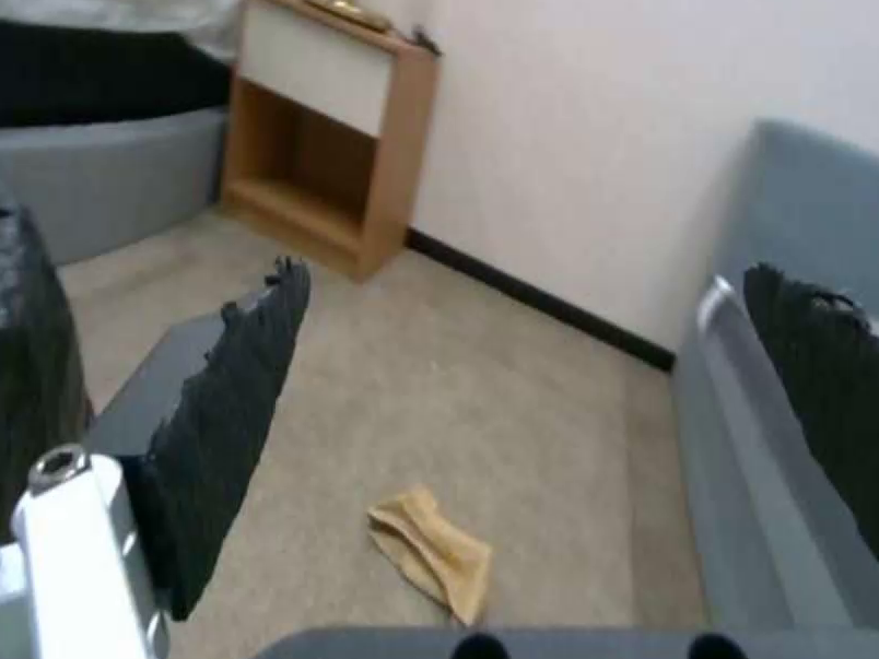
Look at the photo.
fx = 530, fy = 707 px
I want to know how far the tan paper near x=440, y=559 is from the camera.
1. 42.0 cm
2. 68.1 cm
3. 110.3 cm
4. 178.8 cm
2
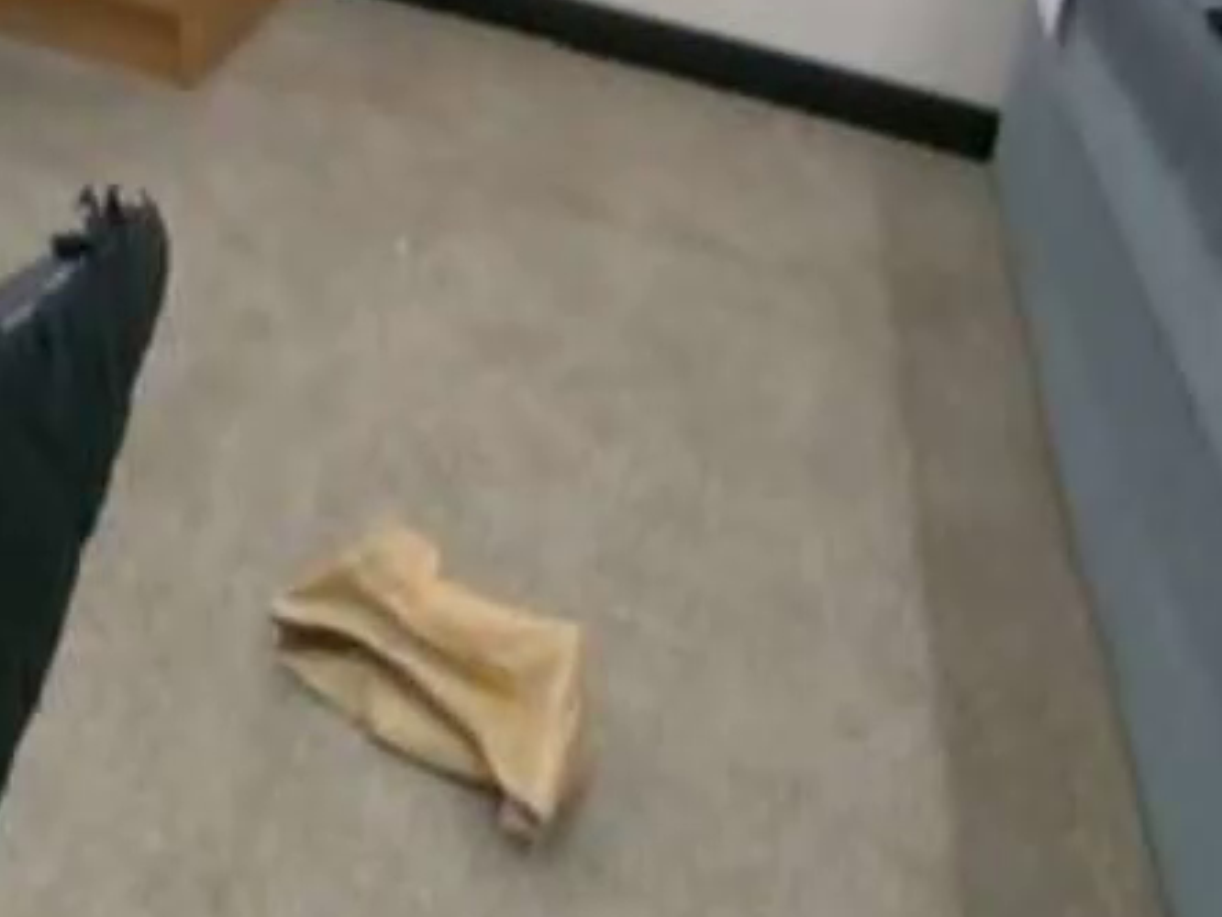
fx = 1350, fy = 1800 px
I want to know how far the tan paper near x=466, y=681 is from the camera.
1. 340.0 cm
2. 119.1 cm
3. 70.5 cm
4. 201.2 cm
3
